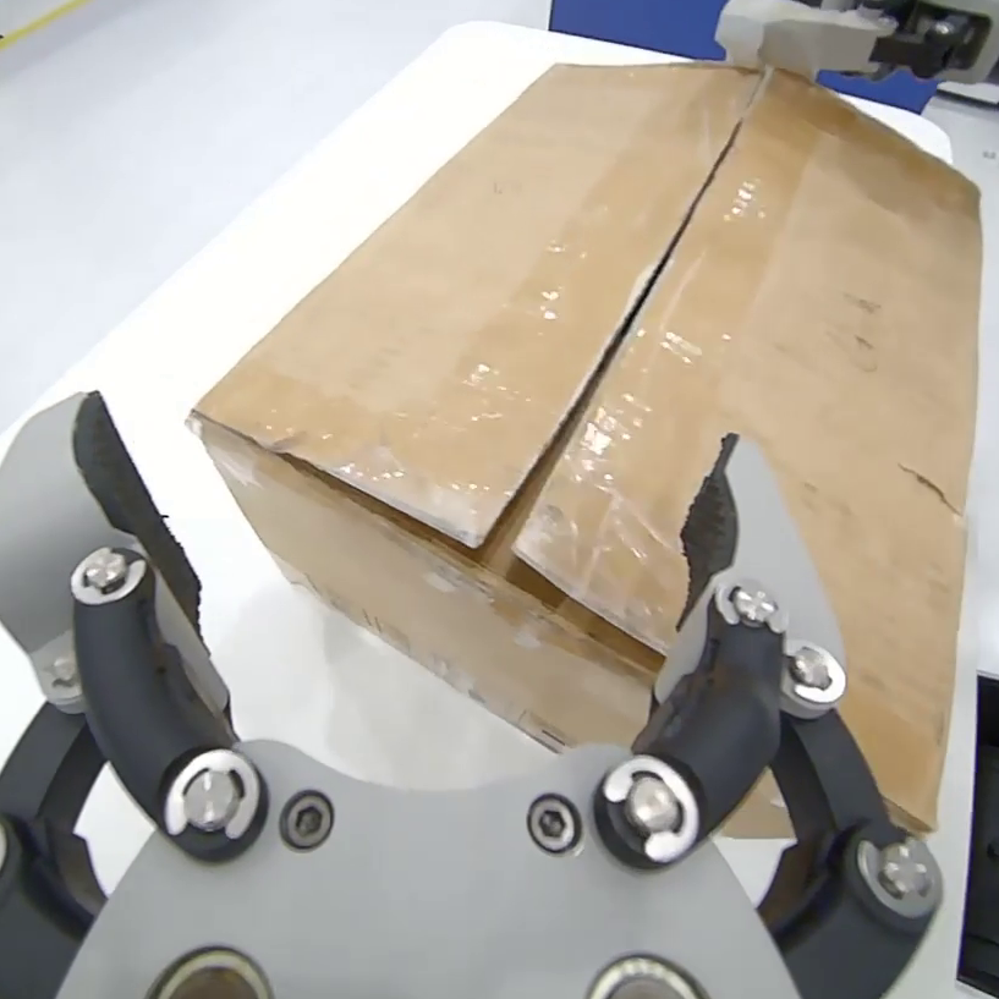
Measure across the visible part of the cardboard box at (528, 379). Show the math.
Physical size ≈ 24.4 cm
Edges: (279, 324), (966, 476)
Size in the image = √((966 - 279)² + (476 - 324)²) = 704 px
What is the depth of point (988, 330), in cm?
133.0
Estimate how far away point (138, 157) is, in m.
1.798
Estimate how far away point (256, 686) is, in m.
0.302
